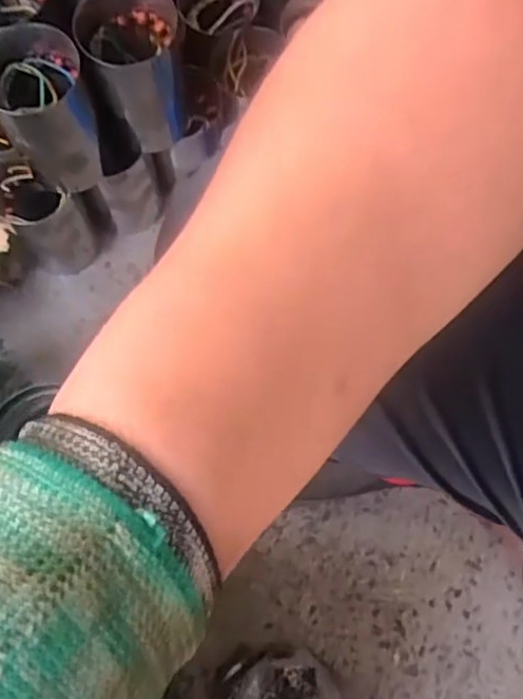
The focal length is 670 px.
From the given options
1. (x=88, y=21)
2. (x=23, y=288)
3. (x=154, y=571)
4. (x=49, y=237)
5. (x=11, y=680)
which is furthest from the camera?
(x=23, y=288)

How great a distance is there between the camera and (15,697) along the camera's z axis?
3.59 inches

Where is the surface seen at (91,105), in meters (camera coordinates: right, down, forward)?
(-0.165, -0.235, 0.657)

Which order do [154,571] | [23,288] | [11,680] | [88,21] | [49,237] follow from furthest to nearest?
[23,288]
[49,237]
[88,21]
[154,571]
[11,680]

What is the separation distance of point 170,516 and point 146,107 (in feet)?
1.951

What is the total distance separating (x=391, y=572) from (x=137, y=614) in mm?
654

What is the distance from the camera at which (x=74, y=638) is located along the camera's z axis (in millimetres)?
100

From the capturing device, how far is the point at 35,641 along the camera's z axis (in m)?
0.096

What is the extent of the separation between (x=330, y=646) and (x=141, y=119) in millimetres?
567

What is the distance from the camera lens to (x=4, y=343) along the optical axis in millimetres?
790

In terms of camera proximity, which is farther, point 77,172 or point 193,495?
point 77,172

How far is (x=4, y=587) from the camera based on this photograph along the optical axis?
0.100 meters

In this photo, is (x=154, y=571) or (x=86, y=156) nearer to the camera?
(x=154, y=571)

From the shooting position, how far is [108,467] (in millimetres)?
119

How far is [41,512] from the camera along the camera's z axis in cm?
11.1

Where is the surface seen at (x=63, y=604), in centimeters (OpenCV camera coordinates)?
(-3.1, 4.0, 10.2)

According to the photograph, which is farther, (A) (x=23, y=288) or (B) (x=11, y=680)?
(A) (x=23, y=288)

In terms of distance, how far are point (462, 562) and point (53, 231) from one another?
570 millimetres

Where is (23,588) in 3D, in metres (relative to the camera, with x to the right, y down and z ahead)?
(-0.037, 0.037, 0.101)

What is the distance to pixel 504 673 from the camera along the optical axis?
2.224ft

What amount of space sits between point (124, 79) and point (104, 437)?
1.852 feet

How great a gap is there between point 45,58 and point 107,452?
61.4 centimetres

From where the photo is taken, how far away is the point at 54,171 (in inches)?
26.93
